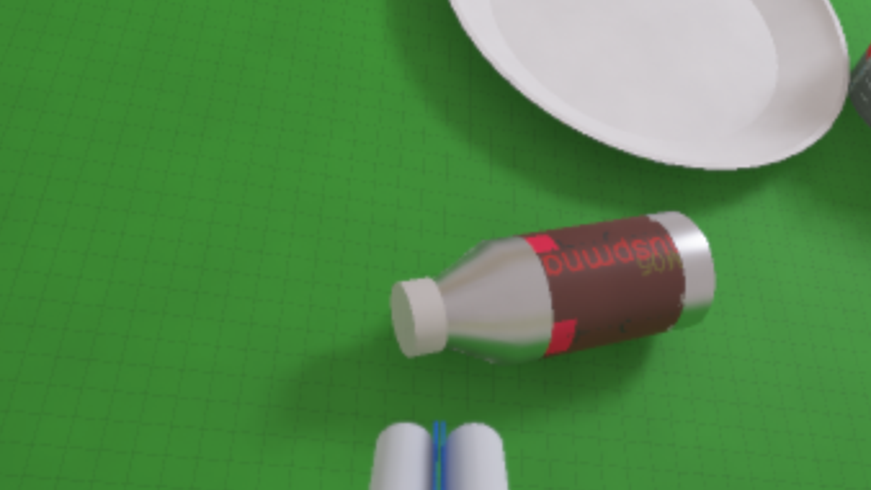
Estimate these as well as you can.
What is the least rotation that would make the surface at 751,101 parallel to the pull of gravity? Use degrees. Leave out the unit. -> 89
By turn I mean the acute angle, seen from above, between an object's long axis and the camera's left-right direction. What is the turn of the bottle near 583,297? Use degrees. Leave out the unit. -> 17
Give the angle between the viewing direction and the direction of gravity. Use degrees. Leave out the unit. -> 34
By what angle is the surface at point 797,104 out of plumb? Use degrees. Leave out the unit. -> 59
